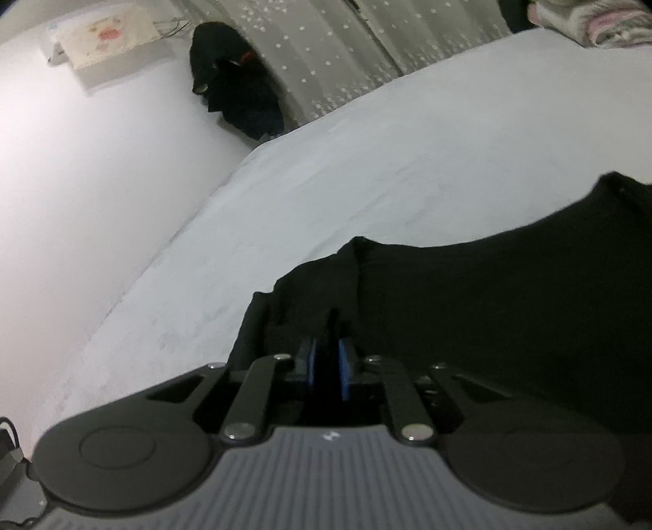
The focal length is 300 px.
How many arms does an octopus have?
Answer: An octopus has eight arms.
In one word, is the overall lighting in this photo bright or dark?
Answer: Bright
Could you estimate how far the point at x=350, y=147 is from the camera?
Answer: ~510 millimetres
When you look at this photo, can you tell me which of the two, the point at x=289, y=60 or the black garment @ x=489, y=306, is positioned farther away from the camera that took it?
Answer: the point at x=289, y=60
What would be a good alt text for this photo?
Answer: A robot gripper reaches toward a piece of black cloth spread on a white surface, with a patterned curtain behind.
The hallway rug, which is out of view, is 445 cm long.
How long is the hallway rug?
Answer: The hallway rug is 445 cm long.
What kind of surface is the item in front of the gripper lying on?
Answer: A broad, pale, smooth surface
